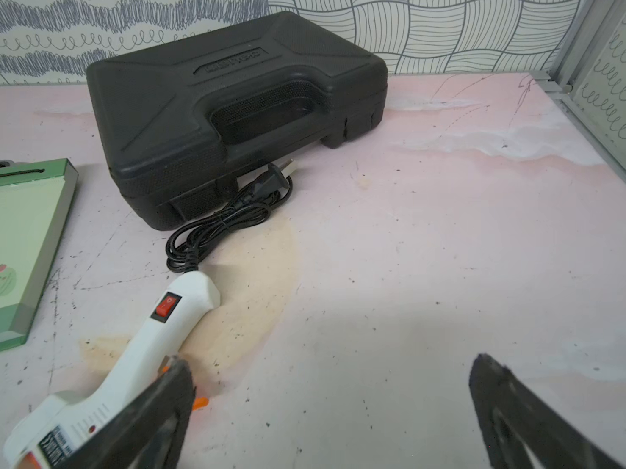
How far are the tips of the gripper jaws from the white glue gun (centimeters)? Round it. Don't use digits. thirteen centimetres
